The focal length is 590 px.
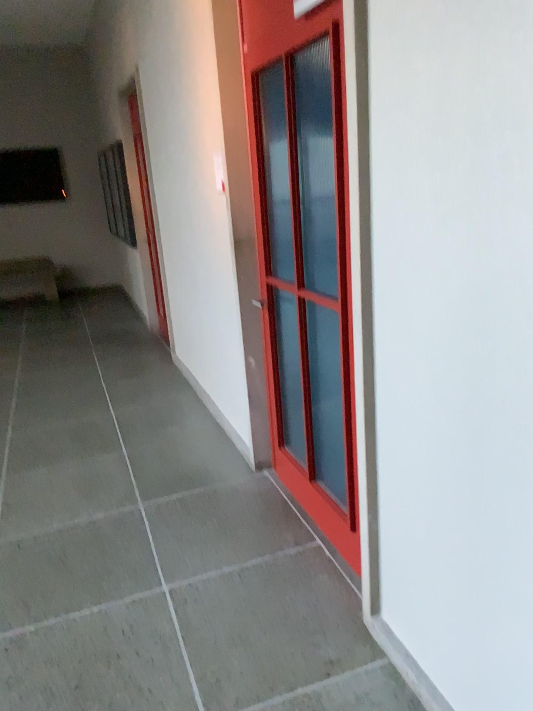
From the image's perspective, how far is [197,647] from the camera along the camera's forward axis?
2.04m

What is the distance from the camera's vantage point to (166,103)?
3.93 metres

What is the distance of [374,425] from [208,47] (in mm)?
2126

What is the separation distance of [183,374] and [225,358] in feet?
4.75

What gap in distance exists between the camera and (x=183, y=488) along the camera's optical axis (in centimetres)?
305

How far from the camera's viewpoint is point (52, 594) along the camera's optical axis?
236 cm

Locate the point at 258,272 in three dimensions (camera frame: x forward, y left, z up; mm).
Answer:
(2826, 34, 363)

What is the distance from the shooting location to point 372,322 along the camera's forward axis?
5.73 ft

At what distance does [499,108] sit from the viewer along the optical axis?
3.72 feet

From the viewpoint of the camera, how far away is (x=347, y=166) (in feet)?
5.47

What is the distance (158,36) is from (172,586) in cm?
338

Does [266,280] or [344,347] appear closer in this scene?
[344,347]

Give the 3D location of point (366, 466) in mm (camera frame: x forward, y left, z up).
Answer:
(1921, -331, -388)

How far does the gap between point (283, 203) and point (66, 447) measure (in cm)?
205

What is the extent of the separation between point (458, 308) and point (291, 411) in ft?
4.83

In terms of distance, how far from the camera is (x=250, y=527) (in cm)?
268

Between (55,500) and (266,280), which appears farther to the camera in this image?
(55,500)

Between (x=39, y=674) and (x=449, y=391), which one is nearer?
(x=449, y=391)

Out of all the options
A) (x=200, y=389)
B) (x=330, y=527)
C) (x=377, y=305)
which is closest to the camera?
(x=377, y=305)

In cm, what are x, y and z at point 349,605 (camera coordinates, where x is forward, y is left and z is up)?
(216, -31, -95)

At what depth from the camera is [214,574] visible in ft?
7.84

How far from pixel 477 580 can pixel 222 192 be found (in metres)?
2.09

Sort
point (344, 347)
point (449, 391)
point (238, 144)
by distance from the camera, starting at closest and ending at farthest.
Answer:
point (449, 391) < point (344, 347) < point (238, 144)
